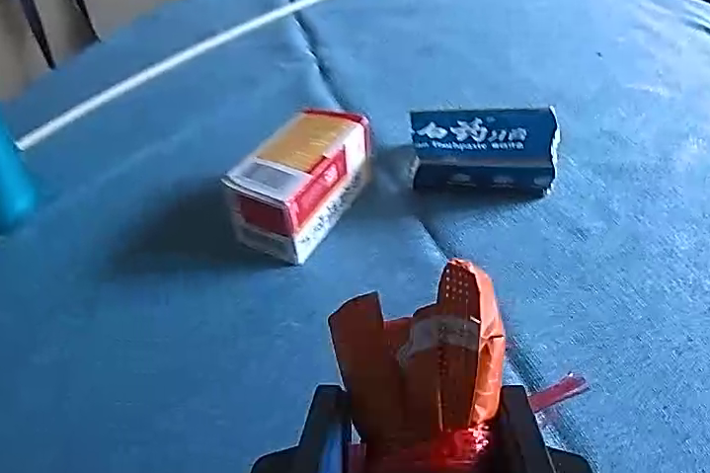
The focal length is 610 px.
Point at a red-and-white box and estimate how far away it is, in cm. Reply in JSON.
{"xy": [296, 184], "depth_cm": 31.3}
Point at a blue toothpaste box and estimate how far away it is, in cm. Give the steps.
Location: (484, 149)
Edge pixels: (415, 154), (556, 150)
Size in the image = √((556 - 415)² + (154 - 150)²) = 141 px
Physical size ≈ 8.1 cm
Depth = focal length · physical size / size in the image = 610 · 8.1 / 141 = 35.0 cm
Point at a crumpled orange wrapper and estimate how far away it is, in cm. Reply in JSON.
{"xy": [420, 411], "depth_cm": 10.9}
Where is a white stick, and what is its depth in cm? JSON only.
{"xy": [212, 43], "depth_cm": 55.7}
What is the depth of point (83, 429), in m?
0.261
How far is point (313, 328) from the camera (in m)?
0.304
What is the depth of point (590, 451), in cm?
24.6
